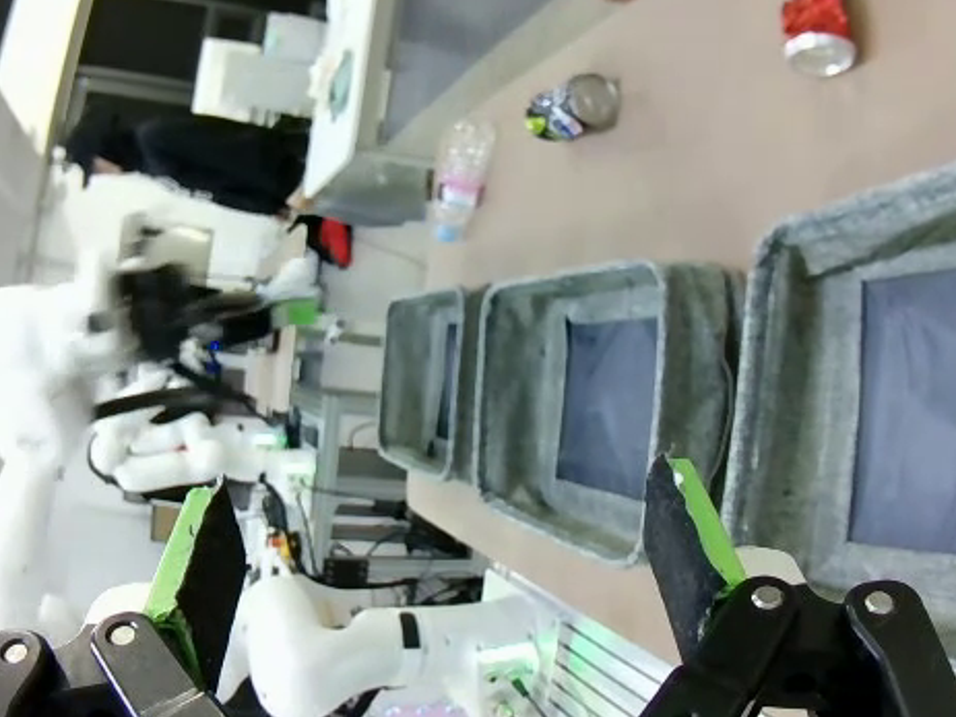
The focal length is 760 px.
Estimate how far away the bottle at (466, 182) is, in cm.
103.9
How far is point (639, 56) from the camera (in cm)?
68.3
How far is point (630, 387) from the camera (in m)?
0.64
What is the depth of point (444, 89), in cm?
402.7
